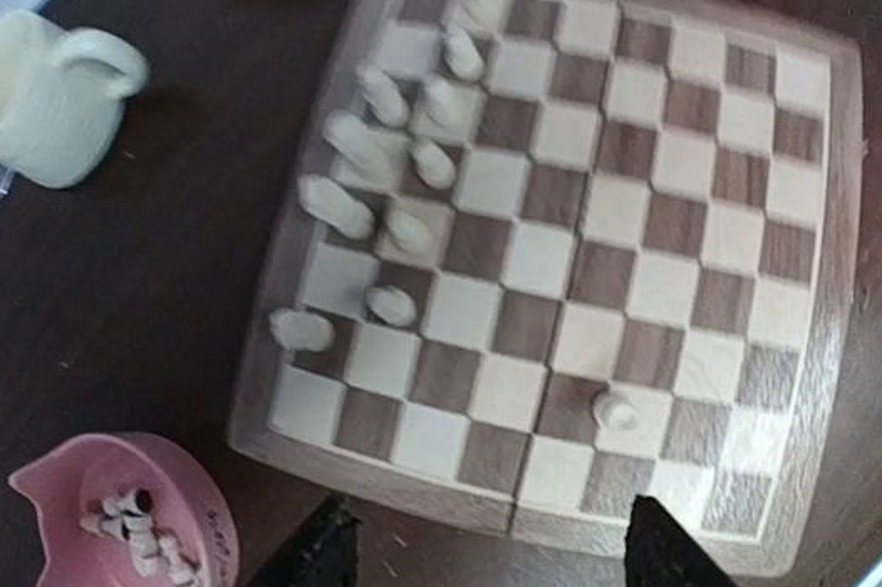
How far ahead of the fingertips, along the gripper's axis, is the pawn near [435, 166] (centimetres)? 18.2 cm forward.
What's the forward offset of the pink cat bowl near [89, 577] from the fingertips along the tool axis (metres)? Roughly 0.068 m ahead of the tips.
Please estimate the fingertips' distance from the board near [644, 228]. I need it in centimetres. Around 18.4 cm to the board near [644, 228].
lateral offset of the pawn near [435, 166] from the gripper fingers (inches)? Probably 1.0 in to the left.
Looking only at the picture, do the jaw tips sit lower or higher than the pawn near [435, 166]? In the picture, the jaw tips appear lower than the pawn near [435, 166].
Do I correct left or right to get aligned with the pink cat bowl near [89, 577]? left
